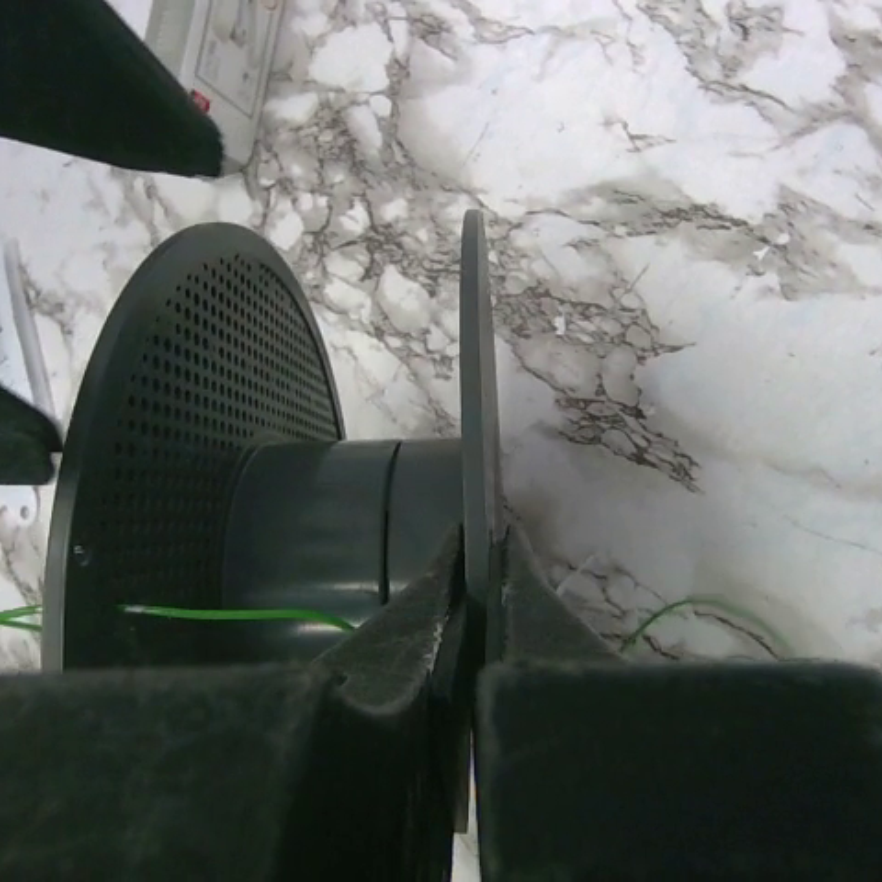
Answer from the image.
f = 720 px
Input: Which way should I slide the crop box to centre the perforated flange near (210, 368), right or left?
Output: Left
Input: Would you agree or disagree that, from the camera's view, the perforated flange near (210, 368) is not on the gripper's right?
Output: Agree
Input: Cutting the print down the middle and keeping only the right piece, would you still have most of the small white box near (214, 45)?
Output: No
